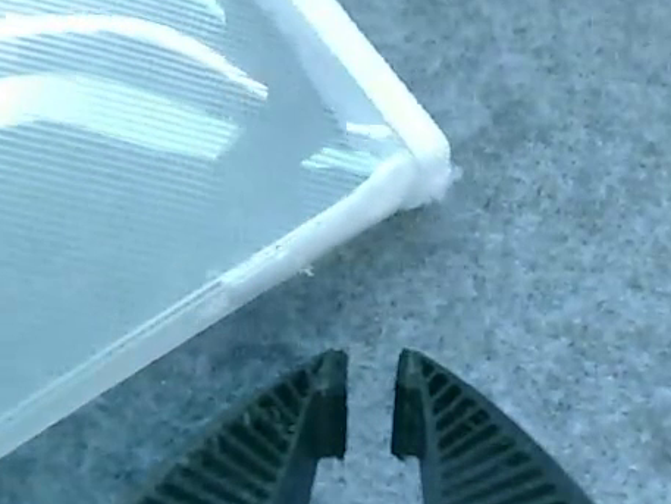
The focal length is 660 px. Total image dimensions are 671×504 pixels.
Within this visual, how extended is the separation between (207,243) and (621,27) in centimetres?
13.3

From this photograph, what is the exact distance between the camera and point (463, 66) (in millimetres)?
182

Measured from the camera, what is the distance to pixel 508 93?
181 millimetres

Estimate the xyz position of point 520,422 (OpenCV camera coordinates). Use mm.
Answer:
(44, 41, 157)

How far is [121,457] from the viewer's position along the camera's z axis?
0.499 ft

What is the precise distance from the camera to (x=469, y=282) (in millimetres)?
166

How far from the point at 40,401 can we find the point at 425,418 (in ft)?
0.302

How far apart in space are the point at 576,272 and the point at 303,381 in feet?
0.282

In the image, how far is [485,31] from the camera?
186 millimetres

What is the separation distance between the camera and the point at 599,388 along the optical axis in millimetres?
160

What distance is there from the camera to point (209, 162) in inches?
6.76

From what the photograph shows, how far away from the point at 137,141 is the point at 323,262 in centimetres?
5.6

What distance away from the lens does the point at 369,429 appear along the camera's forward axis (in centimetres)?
15.5

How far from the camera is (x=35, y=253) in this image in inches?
6.46

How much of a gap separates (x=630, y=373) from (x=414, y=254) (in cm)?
6.1

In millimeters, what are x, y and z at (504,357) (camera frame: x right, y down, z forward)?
(42, 26, 161)

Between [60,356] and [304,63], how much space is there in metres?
0.095

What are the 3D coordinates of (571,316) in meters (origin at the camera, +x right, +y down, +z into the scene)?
(0.060, 0.016, 0.164)
